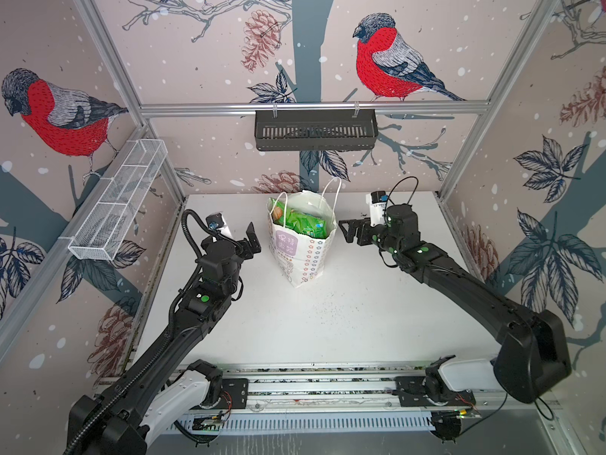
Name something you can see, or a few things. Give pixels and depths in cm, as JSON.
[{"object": "large green chip bag", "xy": [281, 215], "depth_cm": 84.5}, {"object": "printed white paper bag", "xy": [301, 236], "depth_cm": 77.8}, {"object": "white wire mesh basket", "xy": [101, 234], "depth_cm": 70.9}]
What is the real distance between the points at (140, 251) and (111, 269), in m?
0.152
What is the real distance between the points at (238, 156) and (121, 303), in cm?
65.8
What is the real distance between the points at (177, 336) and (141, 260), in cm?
61.1
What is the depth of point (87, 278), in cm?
73.9
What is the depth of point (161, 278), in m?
0.976
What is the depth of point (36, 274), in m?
0.576
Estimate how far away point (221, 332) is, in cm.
87.0
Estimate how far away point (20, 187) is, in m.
0.569
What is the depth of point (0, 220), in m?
0.531
